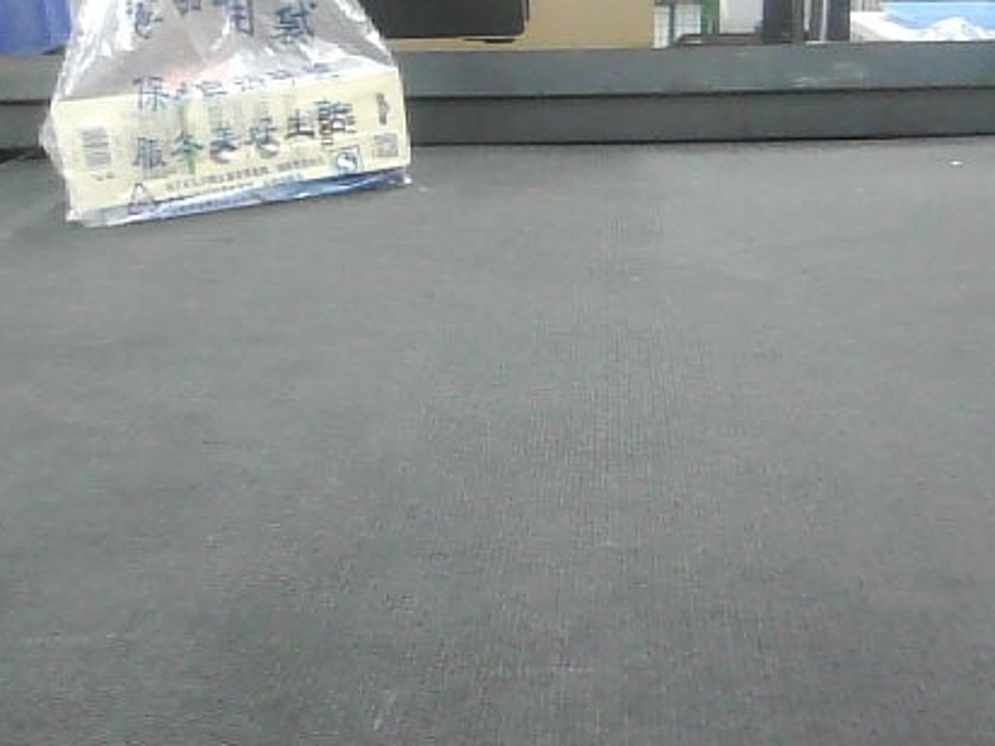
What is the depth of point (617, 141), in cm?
103.6
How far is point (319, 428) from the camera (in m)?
0.48
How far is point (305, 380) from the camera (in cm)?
53.2
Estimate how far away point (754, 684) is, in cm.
31.8
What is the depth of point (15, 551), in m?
0.39
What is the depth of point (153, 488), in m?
0.43
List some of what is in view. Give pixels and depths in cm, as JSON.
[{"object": "dark grey raised ledge", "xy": [904, 85], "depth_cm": 100.9}, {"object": "clear printed plastic bag", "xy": [206, 80], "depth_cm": 81.7}]
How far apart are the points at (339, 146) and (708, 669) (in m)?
0.65
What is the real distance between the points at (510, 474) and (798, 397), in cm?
14.0
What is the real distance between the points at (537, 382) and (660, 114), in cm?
57.4
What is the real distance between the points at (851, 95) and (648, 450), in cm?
66.9
